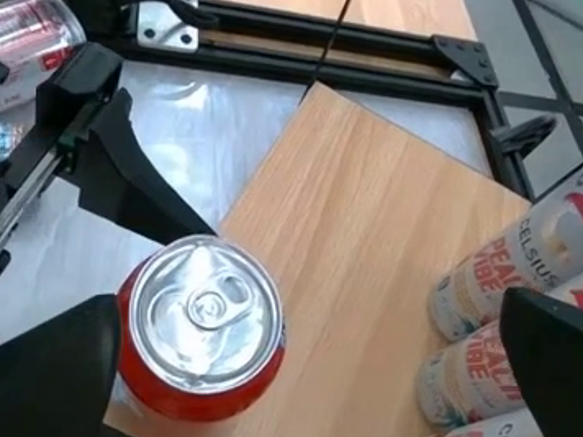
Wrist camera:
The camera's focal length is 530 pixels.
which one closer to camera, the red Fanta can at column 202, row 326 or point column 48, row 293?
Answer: red Fanta can at column 202, row 326
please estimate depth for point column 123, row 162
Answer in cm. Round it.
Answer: 21
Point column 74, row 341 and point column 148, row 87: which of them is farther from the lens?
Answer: point column 148, row 87
